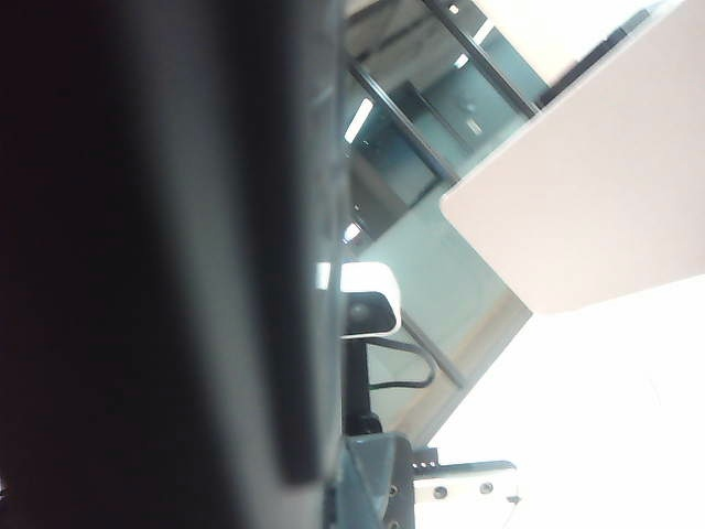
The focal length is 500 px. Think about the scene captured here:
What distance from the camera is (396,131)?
11.255 ft

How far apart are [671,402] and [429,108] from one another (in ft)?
10.492

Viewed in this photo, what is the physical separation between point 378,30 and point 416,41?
12.04 inches

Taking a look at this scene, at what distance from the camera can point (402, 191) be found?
3.333 meters

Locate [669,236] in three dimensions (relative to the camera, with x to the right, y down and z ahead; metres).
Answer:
(0.438, -0.037, 0.711)

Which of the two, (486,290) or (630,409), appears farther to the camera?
(486,290)

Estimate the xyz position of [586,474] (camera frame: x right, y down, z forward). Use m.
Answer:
(0.259, 0.240, 0.572)

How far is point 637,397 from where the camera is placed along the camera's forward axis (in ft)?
2.033

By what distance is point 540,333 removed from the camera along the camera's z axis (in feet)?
3.316

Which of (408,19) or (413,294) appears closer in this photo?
(413,294)

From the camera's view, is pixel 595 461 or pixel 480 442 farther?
pixel 480 442

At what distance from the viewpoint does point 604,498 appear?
0.520 metres

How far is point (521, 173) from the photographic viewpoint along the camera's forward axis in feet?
2.603

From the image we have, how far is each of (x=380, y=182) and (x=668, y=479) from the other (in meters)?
2.955

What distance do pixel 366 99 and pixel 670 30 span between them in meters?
3.037

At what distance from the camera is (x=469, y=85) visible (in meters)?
3.605

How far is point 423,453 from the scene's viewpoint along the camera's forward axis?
0.221 meters
